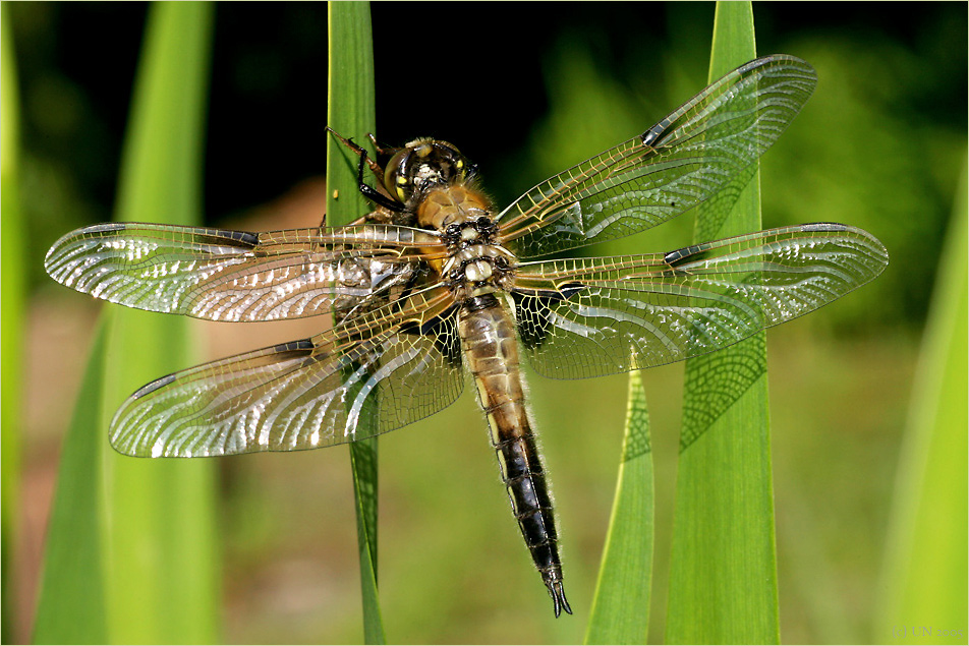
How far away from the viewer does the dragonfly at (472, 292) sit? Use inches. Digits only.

3.3

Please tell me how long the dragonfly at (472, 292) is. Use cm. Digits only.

7.0

